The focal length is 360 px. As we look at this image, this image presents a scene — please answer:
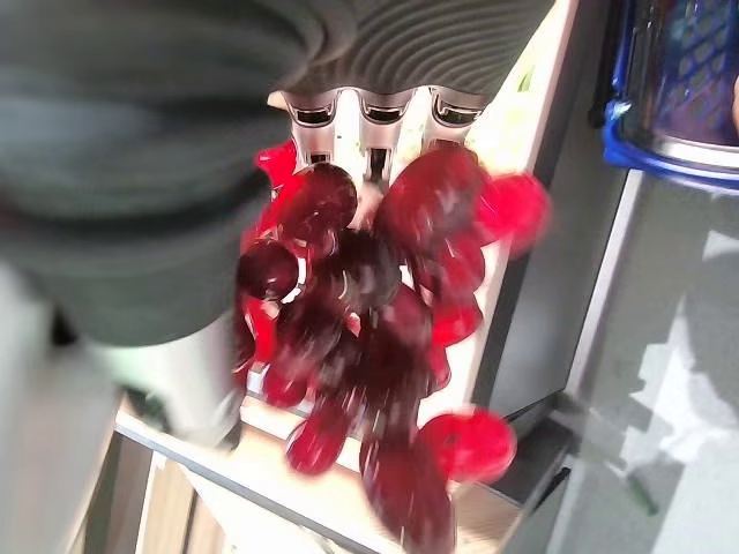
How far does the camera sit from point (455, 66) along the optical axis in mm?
87

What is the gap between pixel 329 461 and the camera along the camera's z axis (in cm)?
12.2

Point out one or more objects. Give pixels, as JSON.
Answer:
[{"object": "grapes", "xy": [370, 289]}]

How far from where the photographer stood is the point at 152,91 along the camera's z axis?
0.050 meters

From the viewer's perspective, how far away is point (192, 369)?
0.282 ft

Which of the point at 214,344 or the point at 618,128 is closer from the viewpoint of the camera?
the point at 214,344

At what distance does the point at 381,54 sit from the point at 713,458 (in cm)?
72.3

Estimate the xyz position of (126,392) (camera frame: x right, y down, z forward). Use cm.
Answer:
(-5.6, 2.5, 9.1)

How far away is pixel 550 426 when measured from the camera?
615 mm

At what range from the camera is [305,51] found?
0.210ft

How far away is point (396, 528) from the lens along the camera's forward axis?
11.6 cm

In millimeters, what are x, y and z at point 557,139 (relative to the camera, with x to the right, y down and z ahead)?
(168, -126, 305)

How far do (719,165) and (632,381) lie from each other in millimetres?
474

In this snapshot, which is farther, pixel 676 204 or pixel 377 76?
pixel 676 204

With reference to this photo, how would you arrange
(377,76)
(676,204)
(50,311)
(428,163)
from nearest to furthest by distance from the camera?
(50,311)
(377,76)
(428,163)
(676,204)

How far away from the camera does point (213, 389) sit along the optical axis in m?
0.095

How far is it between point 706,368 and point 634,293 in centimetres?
14.8

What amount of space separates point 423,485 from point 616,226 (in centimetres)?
71.2
